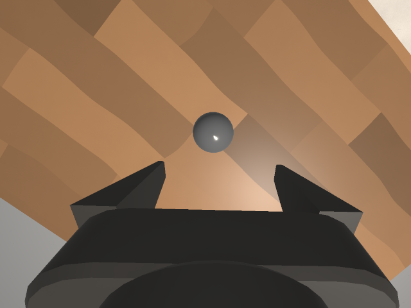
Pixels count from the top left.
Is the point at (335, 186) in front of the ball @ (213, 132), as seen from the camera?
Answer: no
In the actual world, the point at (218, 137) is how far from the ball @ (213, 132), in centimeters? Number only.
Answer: 0.7
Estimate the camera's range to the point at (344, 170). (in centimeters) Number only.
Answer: 22.4
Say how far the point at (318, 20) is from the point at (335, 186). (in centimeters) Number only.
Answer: 19.2
